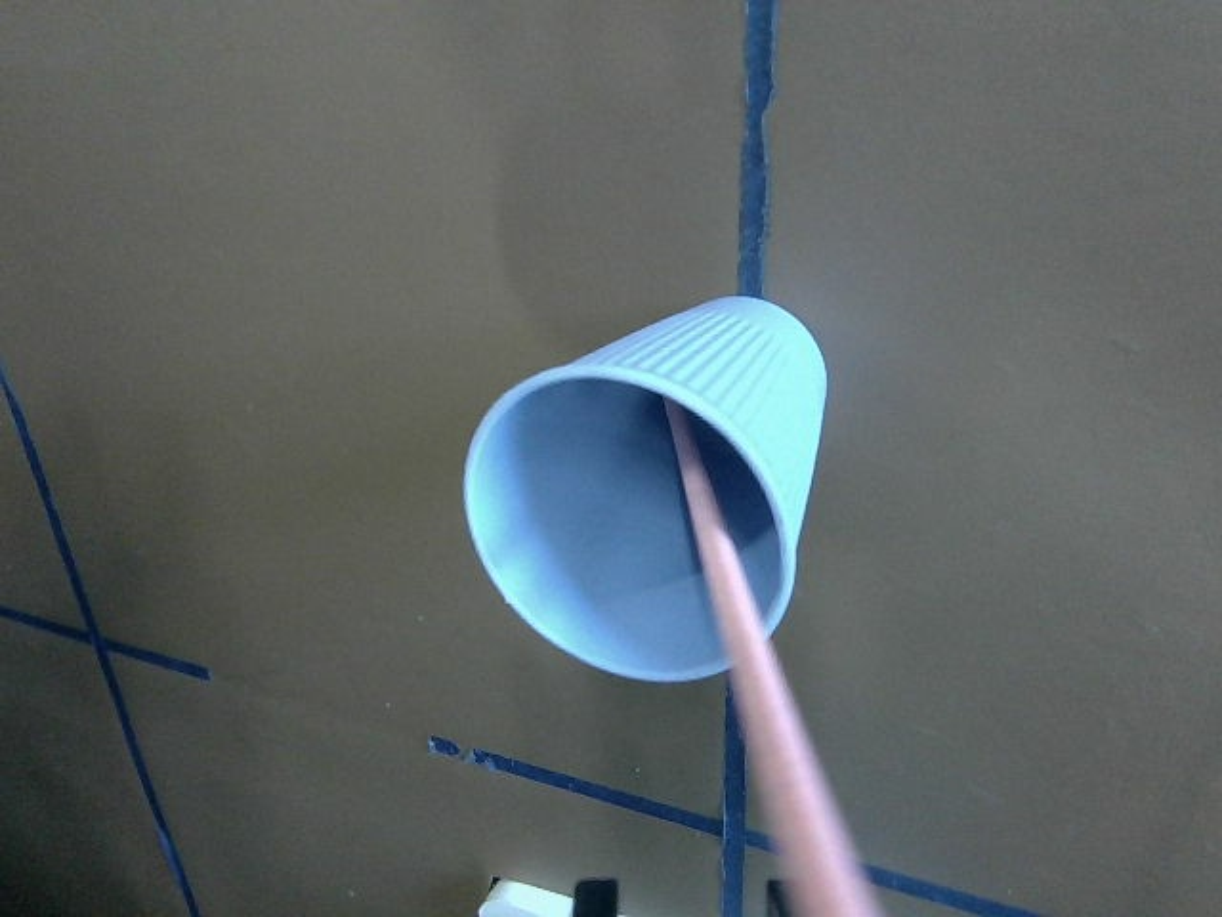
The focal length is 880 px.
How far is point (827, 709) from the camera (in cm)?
33.3
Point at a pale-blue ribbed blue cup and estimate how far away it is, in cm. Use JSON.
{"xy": [575, 491], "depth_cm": 25.5}
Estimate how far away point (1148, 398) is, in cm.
24.6
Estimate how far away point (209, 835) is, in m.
0.574
